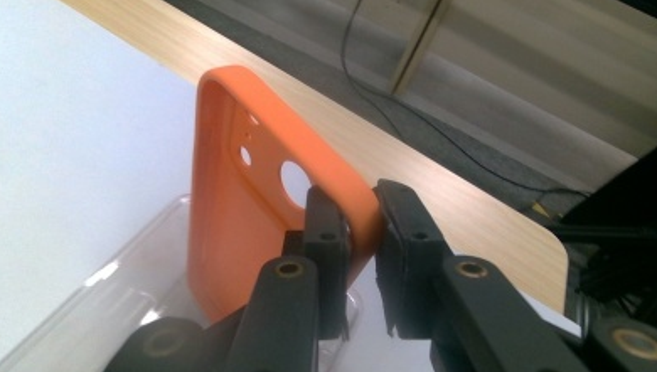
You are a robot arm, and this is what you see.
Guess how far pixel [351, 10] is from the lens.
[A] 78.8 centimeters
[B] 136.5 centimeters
[B] 136.5 centimeters

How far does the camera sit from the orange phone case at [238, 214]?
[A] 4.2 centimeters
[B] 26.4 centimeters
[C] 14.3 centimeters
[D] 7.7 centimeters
[C] 14.3 centimeters

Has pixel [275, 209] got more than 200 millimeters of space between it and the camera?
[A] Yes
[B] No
[B] No

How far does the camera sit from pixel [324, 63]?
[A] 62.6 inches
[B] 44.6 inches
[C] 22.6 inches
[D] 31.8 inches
[A] 62.6 inches

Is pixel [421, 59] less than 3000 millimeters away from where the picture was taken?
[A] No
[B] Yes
[B] Yes

